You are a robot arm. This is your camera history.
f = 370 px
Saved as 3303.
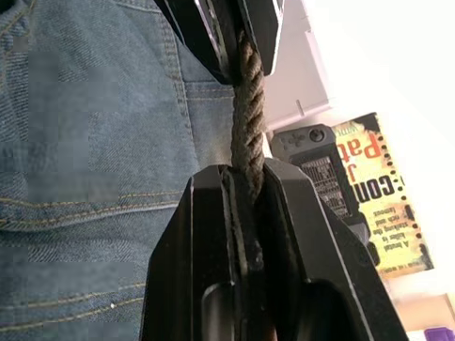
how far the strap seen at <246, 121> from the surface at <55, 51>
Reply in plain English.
approx 128 mm
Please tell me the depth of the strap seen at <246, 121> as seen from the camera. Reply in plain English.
It's roughly 84 mm from the lens.
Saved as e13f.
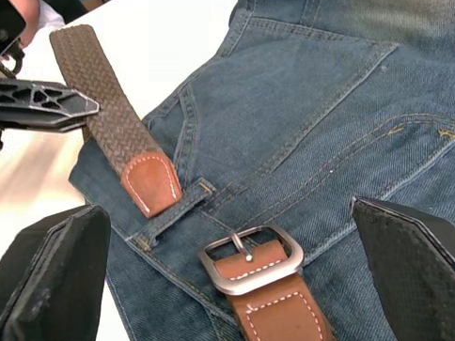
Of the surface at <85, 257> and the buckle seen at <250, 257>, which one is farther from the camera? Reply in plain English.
the buckle seen at <250, 257>
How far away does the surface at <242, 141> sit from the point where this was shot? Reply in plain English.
Looks like 233 mm.
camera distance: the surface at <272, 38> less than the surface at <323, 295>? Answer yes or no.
No.
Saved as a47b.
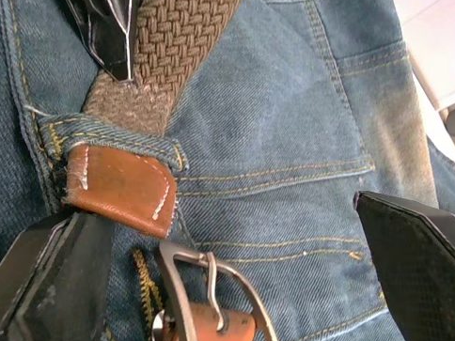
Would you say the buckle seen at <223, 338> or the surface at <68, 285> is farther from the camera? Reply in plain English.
The buckle seen at <223, 338> is the more distant one.
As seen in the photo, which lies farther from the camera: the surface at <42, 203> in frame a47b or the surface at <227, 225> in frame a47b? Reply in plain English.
The surface at <227, 225> in frame a47b lies farther out.
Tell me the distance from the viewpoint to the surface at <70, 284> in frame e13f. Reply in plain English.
Roughly 66 mm from the viewpoint.
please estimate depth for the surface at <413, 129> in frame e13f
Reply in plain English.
Its depth is about 194 mm.
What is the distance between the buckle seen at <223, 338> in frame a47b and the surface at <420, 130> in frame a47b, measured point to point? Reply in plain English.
The distance is about 226 mm.
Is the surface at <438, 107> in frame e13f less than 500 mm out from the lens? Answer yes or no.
Yes.
